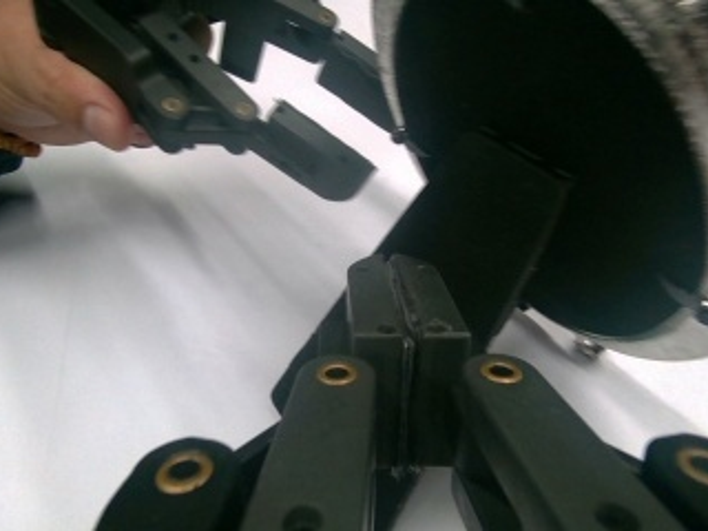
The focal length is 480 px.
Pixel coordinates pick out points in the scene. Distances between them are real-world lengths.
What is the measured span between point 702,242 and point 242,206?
9.00 inches

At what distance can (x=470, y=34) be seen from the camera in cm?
12.0

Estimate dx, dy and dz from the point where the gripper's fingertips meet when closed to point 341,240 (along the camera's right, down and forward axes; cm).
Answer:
(-1.4, -2.0, 14.8)

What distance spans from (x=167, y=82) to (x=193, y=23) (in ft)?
0.166

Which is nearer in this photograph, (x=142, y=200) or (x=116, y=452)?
(x=116, y=452)

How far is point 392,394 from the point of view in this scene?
0.259ft

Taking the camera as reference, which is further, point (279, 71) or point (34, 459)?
point (279, 71)

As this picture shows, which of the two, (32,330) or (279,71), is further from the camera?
(279,71)

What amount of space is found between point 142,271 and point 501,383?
22.0 centimetres

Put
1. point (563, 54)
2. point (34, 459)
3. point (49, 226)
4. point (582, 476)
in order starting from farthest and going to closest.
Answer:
point (49, 226) → point (34, 459) → point (563, 54) → point (582, 476)

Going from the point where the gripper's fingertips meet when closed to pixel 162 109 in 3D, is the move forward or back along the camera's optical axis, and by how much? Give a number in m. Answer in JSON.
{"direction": "forward", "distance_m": 0.041}

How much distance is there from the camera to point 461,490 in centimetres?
7.0

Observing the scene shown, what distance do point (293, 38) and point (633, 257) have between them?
0.153 meters

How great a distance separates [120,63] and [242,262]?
0.118 metres

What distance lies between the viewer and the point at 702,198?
0.097 m

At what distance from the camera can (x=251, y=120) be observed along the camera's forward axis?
0.520 feet

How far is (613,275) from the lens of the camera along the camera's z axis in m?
0.129

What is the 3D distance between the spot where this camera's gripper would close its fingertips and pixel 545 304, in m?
0.073

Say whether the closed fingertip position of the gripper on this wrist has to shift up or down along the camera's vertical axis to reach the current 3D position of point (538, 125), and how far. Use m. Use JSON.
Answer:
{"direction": "up", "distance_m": 0.041}

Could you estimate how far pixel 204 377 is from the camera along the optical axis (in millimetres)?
203

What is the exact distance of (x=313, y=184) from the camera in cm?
17.1

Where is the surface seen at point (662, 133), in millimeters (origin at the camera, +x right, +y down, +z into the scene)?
(62, -26, 97)

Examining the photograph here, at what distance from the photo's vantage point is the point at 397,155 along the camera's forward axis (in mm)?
315

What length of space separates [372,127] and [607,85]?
25.1 cm

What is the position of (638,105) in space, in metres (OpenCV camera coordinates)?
(0.057, -0.032, 0.098)

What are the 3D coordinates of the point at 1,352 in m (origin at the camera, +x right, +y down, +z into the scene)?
(-0.158, 0.039, 0.211)

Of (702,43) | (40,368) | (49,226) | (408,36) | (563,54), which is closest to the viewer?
(702,43)
